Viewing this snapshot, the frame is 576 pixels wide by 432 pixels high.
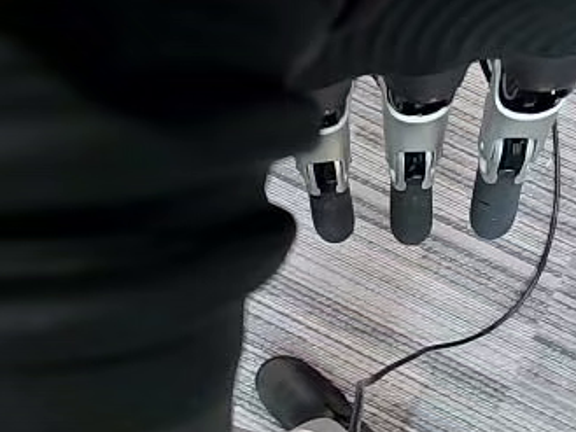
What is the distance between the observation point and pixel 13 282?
6.2 centimetres

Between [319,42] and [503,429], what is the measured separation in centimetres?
61.3

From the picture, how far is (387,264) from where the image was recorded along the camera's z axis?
651 millimetres

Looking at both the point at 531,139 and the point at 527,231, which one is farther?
the point at 527,231

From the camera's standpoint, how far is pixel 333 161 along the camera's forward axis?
0.16 meters

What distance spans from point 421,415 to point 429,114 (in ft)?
1.71

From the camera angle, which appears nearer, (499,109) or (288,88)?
(288,88)

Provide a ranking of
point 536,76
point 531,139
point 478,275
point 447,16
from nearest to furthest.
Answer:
point 447,16 < point 536,76 < point 531,139 < point 478,275

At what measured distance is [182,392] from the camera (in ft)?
0.24

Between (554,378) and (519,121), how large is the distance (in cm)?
55.2

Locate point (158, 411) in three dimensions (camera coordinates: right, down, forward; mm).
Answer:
(-17, 26, 74)

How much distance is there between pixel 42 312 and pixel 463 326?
61.0 cm

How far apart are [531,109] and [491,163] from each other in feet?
0.08

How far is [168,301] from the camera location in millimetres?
67

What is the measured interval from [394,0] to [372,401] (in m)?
0.58

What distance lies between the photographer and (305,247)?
0.67 meters

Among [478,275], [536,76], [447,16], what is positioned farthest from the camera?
[478,275]

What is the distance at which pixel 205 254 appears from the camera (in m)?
0.07

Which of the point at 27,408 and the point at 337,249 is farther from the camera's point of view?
the point at 337,249

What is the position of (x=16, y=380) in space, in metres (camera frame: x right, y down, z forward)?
(-0.032, 0.020, 0.068)

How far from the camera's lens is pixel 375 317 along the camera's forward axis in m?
0.63

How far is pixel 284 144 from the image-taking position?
0.07m

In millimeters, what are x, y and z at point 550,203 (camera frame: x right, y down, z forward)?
(315, -18, 645)
